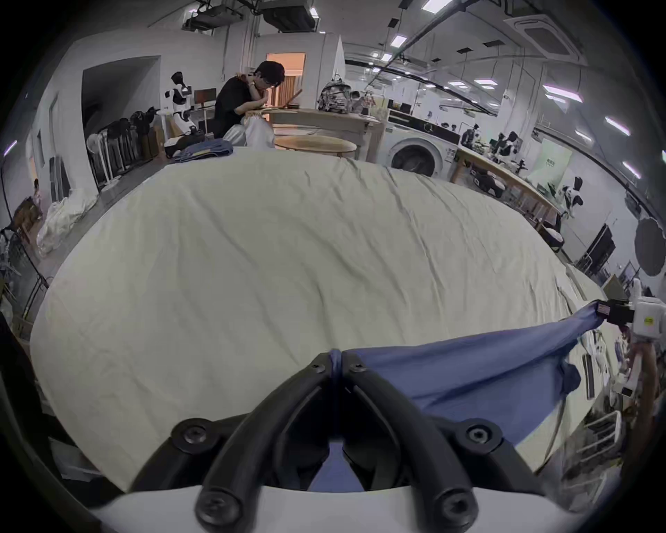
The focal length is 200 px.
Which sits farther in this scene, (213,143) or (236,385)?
(213,143)

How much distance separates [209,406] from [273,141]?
5.256 feet

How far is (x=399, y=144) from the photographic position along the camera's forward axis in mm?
1188

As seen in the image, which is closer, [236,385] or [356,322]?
[236,385]

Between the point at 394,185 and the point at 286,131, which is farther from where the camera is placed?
the point at 286,131

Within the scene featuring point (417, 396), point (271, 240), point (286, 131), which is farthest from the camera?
point (286, 131)

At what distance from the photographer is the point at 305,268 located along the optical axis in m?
0.32

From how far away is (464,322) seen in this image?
29.4cm

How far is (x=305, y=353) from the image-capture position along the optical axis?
227mm

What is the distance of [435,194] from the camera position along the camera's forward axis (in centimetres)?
66.9

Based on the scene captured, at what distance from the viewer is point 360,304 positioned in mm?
290

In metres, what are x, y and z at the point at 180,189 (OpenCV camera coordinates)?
(-0.446, -0.225, 0.435)

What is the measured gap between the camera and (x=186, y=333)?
20.6 centimetres

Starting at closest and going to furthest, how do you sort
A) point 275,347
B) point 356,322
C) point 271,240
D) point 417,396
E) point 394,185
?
1. point 417,396
2. point 275,347
3. point 356,322
4. point 271,240
5. point 394,185

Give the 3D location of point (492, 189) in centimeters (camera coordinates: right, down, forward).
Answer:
(335.0, -162.6, 308.6)

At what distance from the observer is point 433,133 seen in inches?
42.41

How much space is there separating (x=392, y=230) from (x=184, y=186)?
1.968 ft

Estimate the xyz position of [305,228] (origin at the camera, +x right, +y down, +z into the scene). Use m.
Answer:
(-0.056, -0.078, 0.389)

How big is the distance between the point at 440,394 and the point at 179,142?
384.1 centimetres

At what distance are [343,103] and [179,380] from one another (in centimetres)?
170.4

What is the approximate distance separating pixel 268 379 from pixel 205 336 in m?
0.10

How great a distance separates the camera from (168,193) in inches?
16.46

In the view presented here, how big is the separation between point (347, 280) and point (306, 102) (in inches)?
68.06
